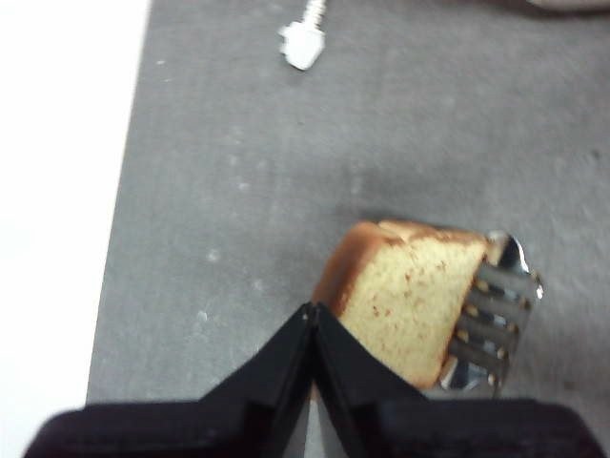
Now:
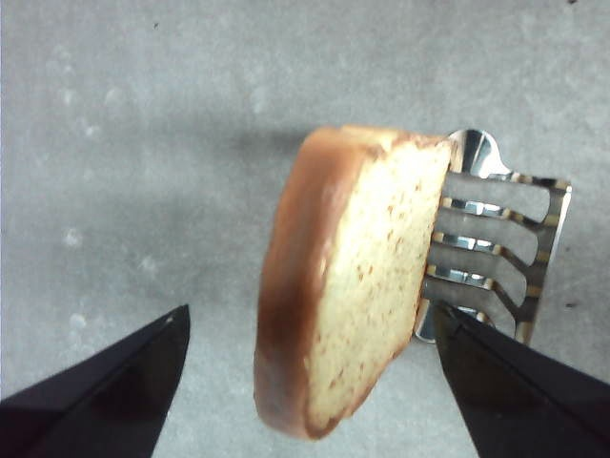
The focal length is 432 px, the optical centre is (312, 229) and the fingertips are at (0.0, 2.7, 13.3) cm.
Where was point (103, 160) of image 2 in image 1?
[245, 207]
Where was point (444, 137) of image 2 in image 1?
[479, 236]
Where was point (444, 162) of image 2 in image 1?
[476, 254]
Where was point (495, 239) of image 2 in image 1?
[511, 320]
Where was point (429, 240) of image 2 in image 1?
[459, 310]
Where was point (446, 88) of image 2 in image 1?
[491, 200]
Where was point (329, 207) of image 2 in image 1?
[354, 266]
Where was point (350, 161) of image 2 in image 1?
[372, 243]
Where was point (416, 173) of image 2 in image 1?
[439, 257]
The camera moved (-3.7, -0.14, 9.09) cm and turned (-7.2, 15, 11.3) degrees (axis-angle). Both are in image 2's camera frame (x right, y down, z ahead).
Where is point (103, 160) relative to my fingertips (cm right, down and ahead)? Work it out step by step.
Match in image 1: (245, 207)
Lens distortion: small, but the parallax is too slight for a reliable depth
Estimated depth ≈ 31.7 cm
Right of the camera ≈ -15.2 cm
Down from the camera ≈ -5.0 cm
Offset = (right, down, depth) - fingertips = (-15.2, -5.0, 31.7) - (0.0, 2.7, 13.3) = (-15.2, -7.7, 18.4) cm
Would closing now pinch that exact spot? no
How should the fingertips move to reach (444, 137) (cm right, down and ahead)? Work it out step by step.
Match in image 1: (479, 236)
Lens distortion: small
Corrected for the turn = (479, 236) rotated by (7.2, -15, -11.3) degrees = (353, 162)
Shift in x = 353 - 444 = -91 px
Pixels from centre = 353 - 312 = 41 px
Depth = (focal length * move right - pixels from centre * move ahead) / shift = (432 * (-3.7) - 41 * 9.09) / (-91) = (-1598.4 - 372.69) / (-91) = -1971.09 / (-91) = 21.7 cm
Right of the camera = (x - centre x) * depth / focal length = (444 - 312) * 21.7 / 432 = 6.6 cm
Down from the camera = (y - centre y) * depth / focal length = (137 - 229) * 21.7 / 432 = -4.6 cm
Offset = (right, down, depth) - fingertips = (6.6, -4.6, 21.7) - (0.0, 2.7, 13.3) = (6.6, -7.3, 8.4) cm
Would closing now pinch that exact spot? no
